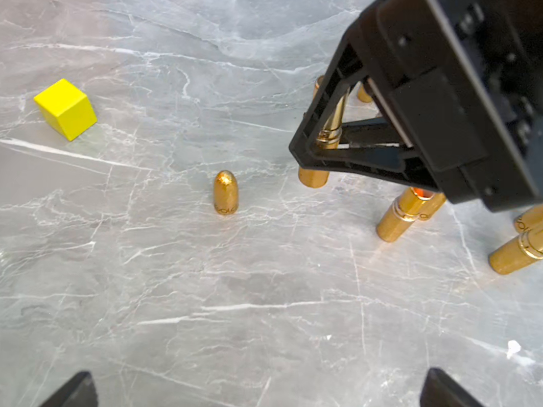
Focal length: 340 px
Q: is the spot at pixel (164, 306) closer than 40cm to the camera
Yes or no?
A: yes
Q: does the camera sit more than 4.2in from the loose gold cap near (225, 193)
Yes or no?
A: yes
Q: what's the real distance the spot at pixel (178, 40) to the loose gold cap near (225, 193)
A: approx. 20.5cm
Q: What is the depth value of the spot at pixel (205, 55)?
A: approx. 35.4cm
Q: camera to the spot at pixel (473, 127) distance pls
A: approx. 9.2cm
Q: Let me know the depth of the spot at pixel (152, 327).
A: approx. 22.3cm
